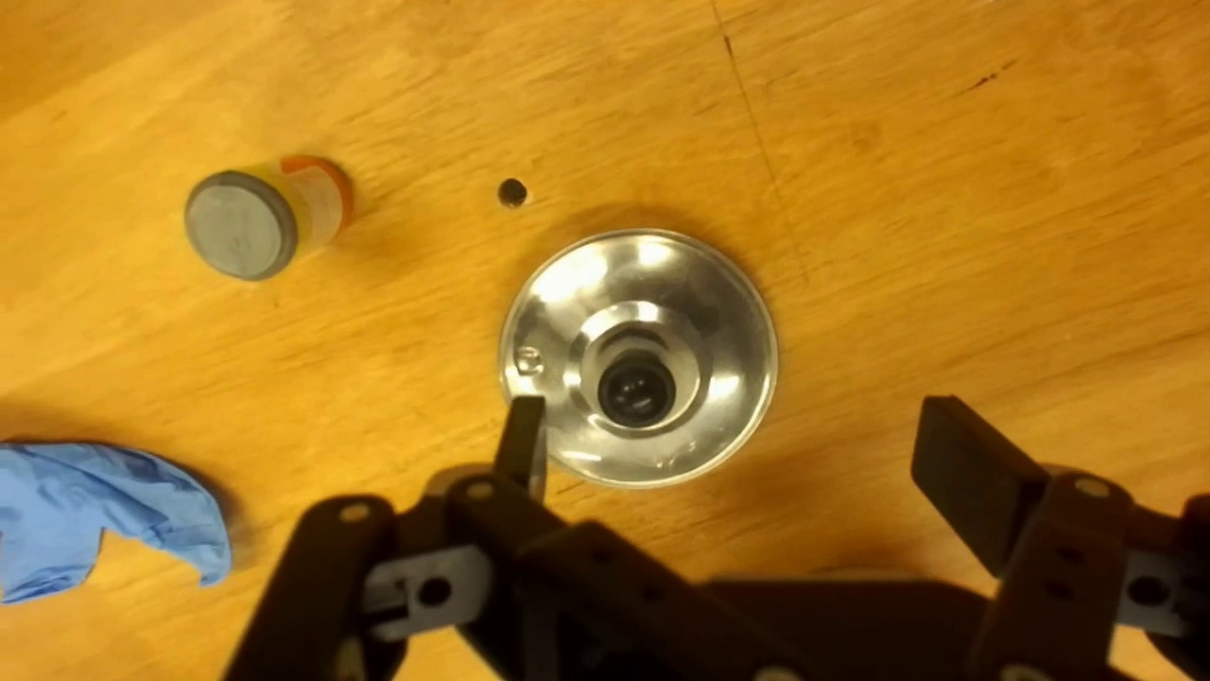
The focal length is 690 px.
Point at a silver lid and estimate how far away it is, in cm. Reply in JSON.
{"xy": [640, 339], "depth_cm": 22.5}
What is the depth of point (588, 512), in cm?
26.7
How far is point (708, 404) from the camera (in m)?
0.238
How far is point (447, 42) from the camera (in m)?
0.211
